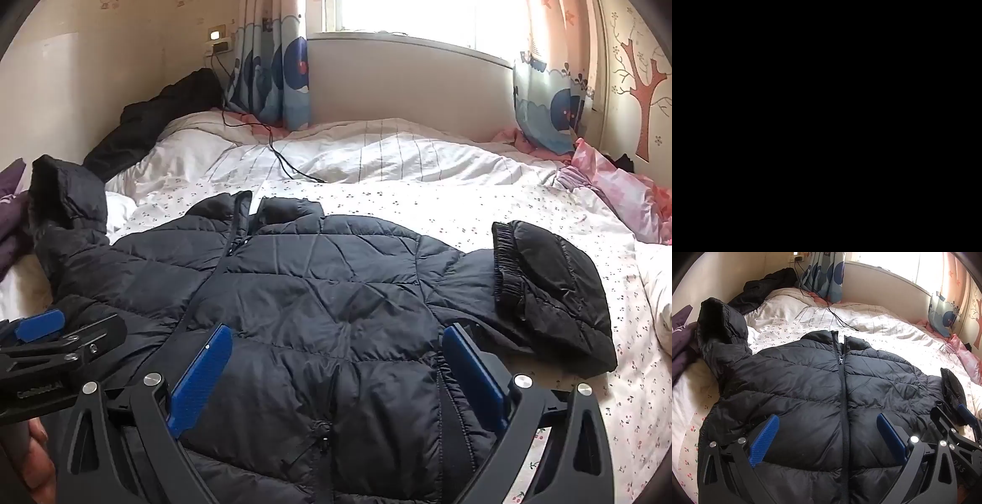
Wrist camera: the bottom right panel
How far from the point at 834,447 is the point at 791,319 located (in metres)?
0.580

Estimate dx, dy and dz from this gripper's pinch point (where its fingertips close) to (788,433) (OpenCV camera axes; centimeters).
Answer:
(-4.9, 3.2, 0.6)

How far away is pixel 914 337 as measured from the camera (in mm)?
573

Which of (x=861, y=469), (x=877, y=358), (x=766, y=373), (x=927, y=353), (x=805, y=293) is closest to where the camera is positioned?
(x=861, y=469)

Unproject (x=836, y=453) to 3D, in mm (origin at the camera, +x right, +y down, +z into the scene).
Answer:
(12, 90, 132)

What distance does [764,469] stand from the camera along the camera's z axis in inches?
3.81

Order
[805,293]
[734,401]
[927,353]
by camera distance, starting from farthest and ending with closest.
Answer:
1. [805,293]
2. [927,353]
3. [734,401]

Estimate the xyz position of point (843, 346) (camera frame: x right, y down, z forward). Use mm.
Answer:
(56, -122, 393)

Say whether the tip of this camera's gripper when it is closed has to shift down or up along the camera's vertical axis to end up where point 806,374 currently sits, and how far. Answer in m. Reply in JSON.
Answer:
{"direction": "up", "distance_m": 0.049}

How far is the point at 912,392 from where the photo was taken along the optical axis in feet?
0.839

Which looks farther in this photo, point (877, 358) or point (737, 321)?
point (877, 358)

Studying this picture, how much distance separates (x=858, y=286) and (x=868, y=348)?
0.714 meters

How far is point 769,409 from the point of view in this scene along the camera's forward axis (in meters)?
0.158

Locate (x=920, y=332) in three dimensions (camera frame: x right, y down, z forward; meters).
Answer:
(0.643, -0.334, 0.586)

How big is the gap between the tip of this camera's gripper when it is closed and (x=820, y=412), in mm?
48

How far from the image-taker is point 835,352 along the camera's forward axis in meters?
0.355

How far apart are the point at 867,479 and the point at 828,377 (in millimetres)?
202

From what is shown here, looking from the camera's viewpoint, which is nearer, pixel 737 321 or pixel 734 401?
pixel 734 401

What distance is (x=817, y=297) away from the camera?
2.201 feet

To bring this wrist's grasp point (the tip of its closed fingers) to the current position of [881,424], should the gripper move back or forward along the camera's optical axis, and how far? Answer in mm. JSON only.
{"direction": "back", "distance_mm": 29}

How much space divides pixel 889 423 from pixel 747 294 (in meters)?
0.725

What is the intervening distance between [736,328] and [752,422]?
0.760ft

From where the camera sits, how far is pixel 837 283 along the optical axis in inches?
24.54

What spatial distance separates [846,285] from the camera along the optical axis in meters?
0.698

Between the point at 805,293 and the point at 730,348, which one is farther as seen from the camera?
the point at 805,293

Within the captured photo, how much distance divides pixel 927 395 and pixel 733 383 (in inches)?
17.54

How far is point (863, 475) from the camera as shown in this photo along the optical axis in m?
0.111
